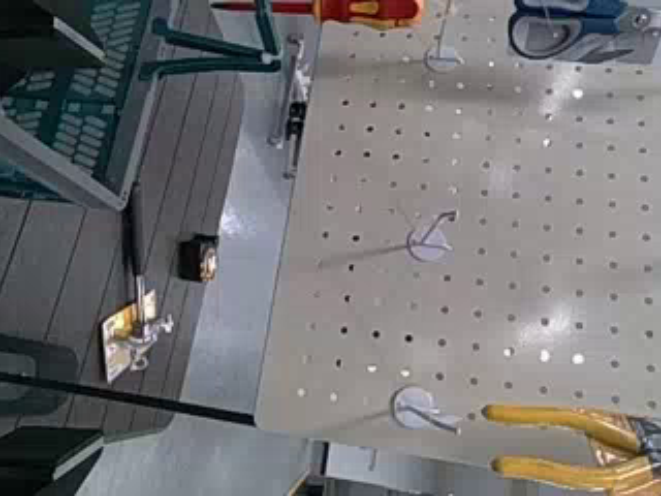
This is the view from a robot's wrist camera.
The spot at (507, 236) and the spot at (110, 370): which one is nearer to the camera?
the spot at (507, 236)
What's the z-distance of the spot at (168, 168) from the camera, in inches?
approximately 28.9 inches
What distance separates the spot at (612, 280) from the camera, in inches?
approximately 15.4 inches
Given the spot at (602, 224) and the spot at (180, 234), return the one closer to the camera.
the spot at (602, 224)
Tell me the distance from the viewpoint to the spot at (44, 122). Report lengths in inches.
approximately 15.1 inches
